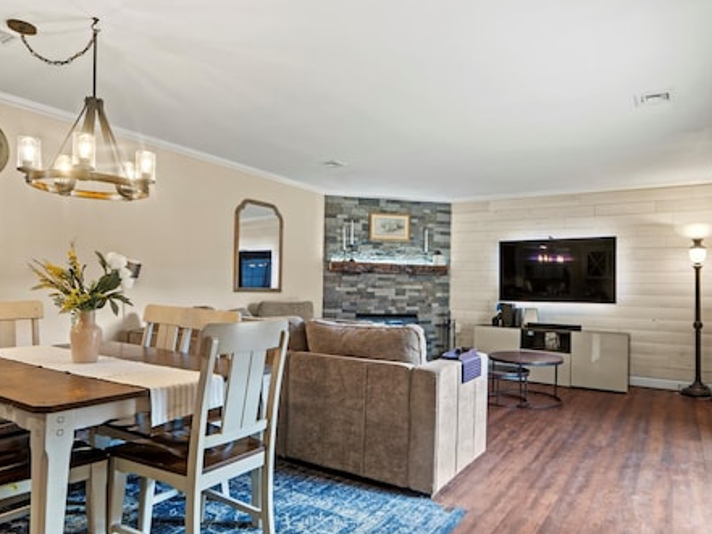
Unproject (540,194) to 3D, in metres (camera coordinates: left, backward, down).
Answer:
(-2.41, -6.46, -0.94)

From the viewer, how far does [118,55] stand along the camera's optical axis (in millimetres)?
2968

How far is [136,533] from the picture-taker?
6.47ft

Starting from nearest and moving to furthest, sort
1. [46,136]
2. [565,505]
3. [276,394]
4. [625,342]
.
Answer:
[276,394], [565,505], [46,136], [625,342]

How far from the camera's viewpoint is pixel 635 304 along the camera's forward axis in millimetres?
5819

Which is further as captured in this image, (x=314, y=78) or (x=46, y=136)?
(x=46, y=136)

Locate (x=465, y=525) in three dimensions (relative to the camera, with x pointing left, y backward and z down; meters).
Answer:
(-0.54, -2.40, 1.26)

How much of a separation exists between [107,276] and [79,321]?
0.81 feet

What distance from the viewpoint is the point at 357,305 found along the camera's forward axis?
6.71 m

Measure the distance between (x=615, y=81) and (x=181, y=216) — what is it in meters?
3.81

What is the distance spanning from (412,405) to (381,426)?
234 millimetres

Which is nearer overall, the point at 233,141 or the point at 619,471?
the point at 619,471

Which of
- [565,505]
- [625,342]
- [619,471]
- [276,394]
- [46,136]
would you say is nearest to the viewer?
[276,394]

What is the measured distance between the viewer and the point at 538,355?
507 centimetres

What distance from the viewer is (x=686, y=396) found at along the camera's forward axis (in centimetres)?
512

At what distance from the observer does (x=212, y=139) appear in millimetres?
4552

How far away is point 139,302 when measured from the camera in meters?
4.57

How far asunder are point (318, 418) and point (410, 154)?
9.03 ft

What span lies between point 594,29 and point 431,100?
1194 mm

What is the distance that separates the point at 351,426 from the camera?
2935mm

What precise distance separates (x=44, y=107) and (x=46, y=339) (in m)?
1.73

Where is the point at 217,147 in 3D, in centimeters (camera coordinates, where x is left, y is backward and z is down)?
(129, -482, -111)

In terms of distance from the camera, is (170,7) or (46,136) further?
(46,136)
